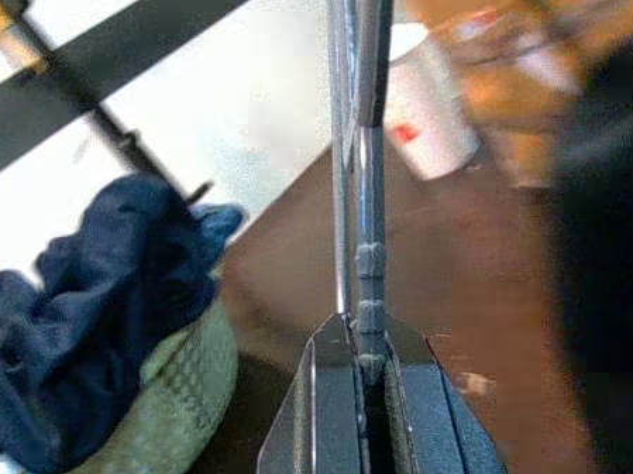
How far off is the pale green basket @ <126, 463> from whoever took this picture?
0.341 metres
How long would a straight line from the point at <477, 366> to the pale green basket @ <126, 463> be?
0.216 metres
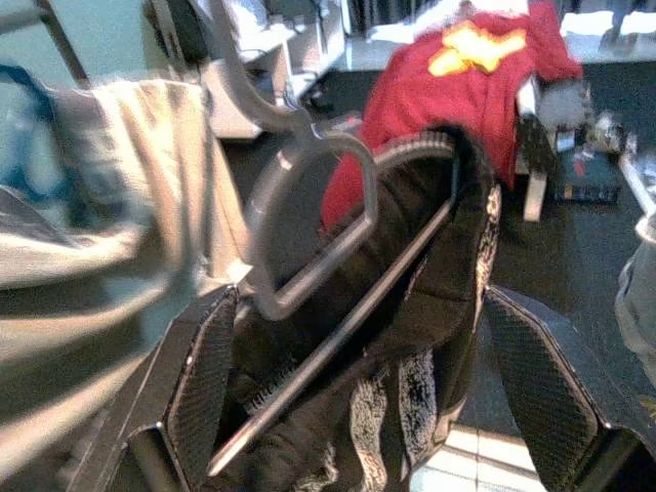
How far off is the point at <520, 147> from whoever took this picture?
0.943 metres
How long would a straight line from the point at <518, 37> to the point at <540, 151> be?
0.391 metres
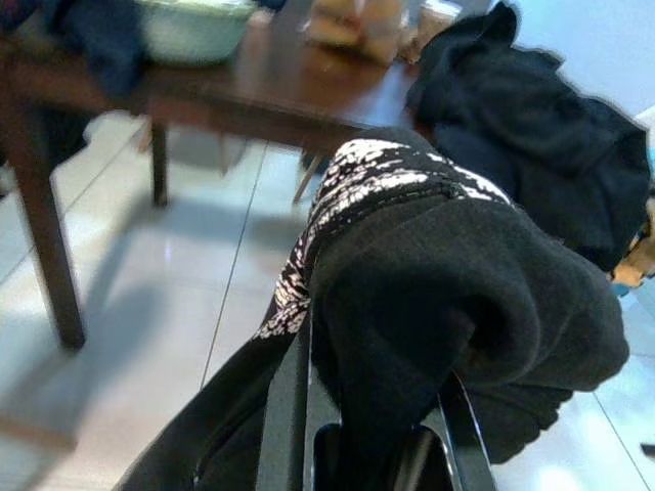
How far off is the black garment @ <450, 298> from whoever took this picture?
0.064 metres
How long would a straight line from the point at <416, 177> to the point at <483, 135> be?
0.582 metres
